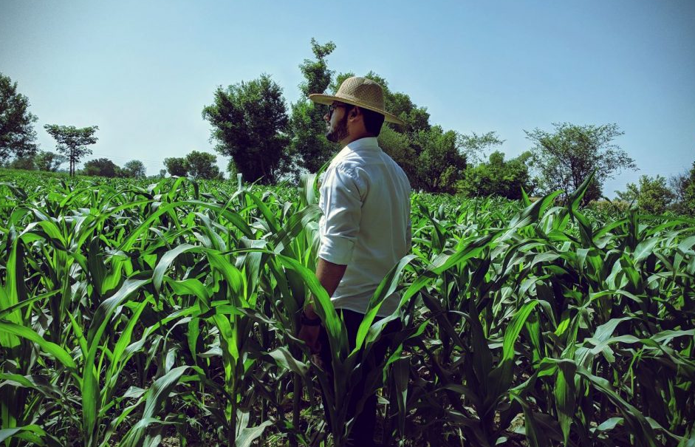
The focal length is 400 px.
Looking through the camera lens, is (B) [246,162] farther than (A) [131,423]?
Yes

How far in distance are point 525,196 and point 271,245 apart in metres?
1.74

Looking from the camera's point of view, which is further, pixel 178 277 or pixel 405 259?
pixel 178 277

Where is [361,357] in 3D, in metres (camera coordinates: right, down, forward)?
(0.05, 0.43, 1.31)

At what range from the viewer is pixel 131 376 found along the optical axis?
6.10ft

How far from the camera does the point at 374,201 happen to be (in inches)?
58.7

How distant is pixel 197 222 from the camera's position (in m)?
2.42

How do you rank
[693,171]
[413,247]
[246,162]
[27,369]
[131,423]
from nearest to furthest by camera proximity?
[27,369] < [131,423] < [413,247] < [693,171] < [246,162]

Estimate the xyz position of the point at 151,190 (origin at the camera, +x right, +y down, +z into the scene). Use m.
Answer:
(-1.47, -0.25, 3.04)

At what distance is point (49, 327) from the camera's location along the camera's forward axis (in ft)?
5.83

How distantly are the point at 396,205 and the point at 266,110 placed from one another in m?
42.6

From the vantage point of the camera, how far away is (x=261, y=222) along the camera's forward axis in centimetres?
182

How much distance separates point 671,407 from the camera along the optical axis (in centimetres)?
161

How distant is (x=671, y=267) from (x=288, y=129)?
43142 millimetres

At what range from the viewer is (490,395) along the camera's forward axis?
50.3 inches

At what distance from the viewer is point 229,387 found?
140cm

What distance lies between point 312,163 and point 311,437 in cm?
4060

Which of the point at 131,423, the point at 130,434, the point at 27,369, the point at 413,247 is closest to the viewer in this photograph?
the point at 130,434

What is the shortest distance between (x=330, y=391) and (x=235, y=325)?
37 cm

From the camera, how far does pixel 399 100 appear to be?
182ft

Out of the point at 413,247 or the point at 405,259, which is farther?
the point at 413,247

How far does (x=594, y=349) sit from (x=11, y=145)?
58.4 m

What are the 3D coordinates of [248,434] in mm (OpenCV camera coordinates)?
(-316, 673, 1298)
